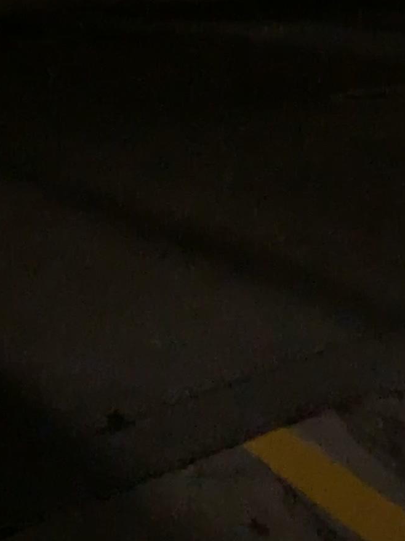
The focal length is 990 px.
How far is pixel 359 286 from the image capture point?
13.3 ft

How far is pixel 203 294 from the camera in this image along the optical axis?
4097mm

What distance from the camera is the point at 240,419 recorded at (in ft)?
9.92

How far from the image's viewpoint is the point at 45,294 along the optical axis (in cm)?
424

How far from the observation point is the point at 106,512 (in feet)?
8.57

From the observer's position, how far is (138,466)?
2805mm

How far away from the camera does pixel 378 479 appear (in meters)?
2.68

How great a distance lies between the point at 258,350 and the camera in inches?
138

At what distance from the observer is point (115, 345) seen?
11.9 feet
